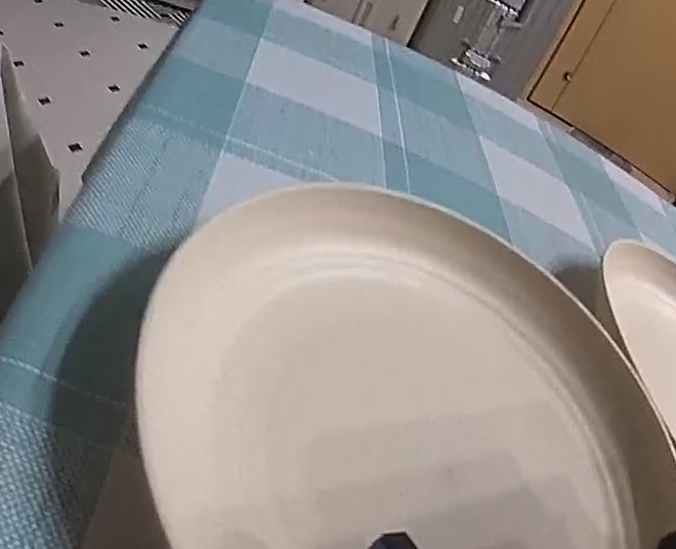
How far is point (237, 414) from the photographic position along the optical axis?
156 millimetres

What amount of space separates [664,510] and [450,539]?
0.308 ft

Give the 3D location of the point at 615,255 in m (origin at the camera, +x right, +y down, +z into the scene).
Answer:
(0.148, -0.014, 0.310)

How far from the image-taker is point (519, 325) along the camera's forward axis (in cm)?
23.9

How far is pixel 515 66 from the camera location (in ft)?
5.445

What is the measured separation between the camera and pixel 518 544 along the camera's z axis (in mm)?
175

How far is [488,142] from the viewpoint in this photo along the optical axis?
40.0 centimetres

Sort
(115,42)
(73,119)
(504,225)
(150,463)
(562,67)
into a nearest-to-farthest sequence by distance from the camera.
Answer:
(150,463) → (504,225) → (73,119) → (115,42) → (562,67)

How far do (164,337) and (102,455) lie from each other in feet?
0.106

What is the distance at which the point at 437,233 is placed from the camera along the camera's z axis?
0.236 metres

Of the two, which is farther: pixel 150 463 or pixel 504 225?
pixel 504 225

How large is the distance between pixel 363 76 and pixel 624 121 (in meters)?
2.293

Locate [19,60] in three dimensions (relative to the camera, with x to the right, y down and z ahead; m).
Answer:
(-0.586, -0.440, 1.066)

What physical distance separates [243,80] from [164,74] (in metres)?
0.044

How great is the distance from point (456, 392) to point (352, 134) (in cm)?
16.0

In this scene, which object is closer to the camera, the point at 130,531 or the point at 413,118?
the point at 130,531

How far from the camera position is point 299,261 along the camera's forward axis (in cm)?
20.2

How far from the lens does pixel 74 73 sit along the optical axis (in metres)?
1.101

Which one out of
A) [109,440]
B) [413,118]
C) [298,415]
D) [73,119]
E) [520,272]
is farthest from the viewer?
[73,119]

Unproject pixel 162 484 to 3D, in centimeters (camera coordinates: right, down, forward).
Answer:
(-3.3, 4.1, 11.4)

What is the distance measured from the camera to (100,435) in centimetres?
14.1

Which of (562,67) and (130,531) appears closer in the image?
(130,531)

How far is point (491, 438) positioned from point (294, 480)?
2.95 inches
